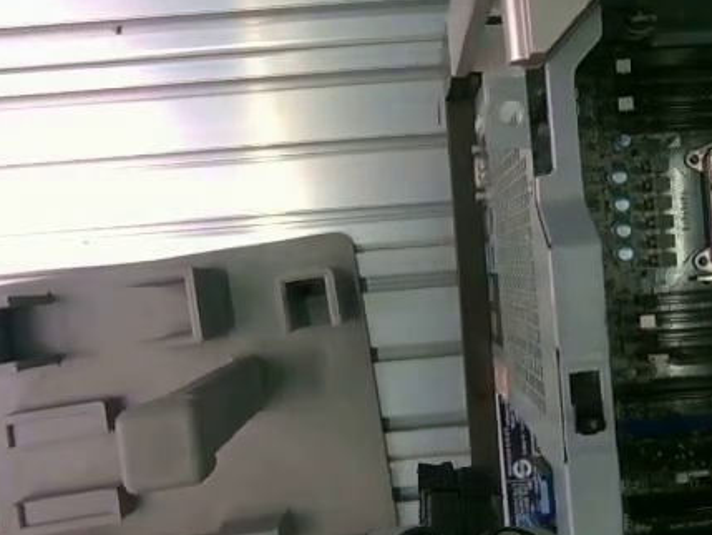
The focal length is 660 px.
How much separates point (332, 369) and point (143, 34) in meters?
0.219

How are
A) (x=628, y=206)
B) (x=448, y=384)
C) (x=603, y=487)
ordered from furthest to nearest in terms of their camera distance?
(x=448, y=384), (x=628, y=206), (x=603, y=487)

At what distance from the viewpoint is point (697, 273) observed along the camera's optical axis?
1.116 feet

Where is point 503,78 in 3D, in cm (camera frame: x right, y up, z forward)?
(5.0, 6.4, 21.6)

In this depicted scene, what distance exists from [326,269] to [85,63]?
7.49 inches

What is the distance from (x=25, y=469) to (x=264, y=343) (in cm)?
14.7

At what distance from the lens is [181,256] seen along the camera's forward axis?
37.8 centimetres

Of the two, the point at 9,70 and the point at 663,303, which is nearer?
the point at 663,303

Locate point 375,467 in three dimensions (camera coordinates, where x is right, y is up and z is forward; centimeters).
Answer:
(1.1, -11.0, 36.7)

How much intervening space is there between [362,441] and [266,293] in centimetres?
9.7

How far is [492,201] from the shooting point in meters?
0.316

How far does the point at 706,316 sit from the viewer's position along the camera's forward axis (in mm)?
339

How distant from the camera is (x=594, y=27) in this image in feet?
0.702

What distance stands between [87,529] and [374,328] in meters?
0.190

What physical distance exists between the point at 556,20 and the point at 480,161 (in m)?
0.136

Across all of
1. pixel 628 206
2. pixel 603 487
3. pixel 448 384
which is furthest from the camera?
pixel 448 384

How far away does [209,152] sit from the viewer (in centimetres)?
37.9

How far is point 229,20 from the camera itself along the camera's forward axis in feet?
1.239

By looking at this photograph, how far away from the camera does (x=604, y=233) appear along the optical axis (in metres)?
0.344

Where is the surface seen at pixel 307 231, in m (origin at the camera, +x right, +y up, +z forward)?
(-0.027, 0.020, 0.375)

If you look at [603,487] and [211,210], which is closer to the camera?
[603,487]

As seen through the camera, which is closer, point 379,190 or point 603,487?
point 603,487

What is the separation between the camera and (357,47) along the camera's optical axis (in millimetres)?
372
